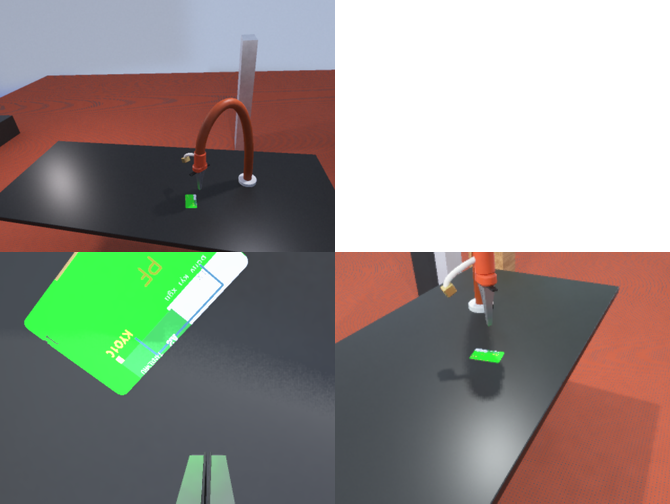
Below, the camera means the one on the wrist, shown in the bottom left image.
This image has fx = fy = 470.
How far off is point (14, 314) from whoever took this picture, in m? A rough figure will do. 0.20 m.
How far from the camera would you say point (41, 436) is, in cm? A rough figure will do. 24 cm.
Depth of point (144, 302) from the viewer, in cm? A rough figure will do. 19 cm.
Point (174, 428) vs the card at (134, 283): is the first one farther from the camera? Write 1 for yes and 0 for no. 1
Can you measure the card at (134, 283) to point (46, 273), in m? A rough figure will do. 0.04 m.
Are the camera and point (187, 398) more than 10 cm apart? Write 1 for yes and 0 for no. 1
